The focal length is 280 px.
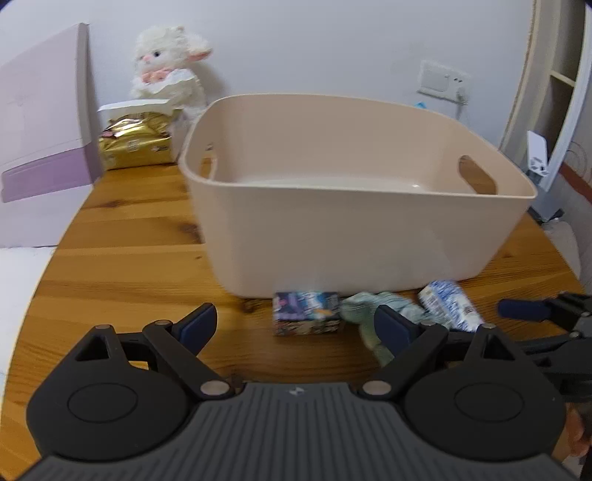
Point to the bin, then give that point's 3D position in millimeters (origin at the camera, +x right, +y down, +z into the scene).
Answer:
(343,229), at (27, -7, 160)

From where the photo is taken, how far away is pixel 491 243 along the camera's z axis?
198mm

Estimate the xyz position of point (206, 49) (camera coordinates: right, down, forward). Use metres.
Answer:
(-0.165, -0.347, 0.394)

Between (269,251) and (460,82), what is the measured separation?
0.74 m

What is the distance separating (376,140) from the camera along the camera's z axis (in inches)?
13.03

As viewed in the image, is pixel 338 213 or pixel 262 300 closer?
pixel 338 213

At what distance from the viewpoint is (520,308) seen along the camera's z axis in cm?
17.7

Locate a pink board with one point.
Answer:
[40, 122]

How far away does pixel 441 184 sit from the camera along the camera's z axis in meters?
0.33

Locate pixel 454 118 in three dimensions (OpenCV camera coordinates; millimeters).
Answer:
(450, -351, 643)

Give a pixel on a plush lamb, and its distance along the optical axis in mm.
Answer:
(168, 66), 384 mm

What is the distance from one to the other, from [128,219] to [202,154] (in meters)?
0.16

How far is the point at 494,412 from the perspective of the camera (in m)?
0.04

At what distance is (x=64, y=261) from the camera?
0.773 ft

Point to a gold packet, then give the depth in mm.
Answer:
[138,142], 357 mm

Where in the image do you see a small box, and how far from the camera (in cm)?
(306, 313), 19.3 cm

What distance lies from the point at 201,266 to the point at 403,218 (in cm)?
18.4

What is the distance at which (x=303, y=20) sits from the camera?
445 mm

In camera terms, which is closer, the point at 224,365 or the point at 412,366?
the point at 412,366

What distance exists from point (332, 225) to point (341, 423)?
0.388 ft

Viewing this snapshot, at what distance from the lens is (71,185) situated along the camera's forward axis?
0.48 metres

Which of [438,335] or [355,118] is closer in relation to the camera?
[438,335]
